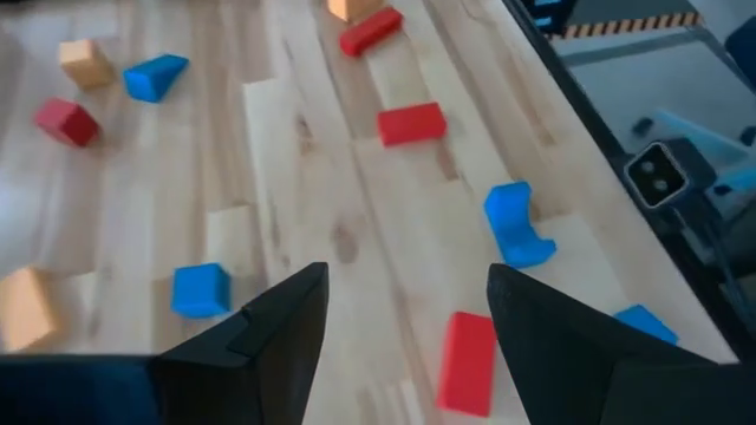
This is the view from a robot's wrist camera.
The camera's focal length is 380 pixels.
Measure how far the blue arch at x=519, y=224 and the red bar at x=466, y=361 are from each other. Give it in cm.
~11.9 cm.
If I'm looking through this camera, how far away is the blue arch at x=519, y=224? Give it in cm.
~30.4 cm.
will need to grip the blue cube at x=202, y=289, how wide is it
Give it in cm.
~3.8 cm.
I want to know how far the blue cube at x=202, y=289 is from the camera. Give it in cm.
~26.3 cm.
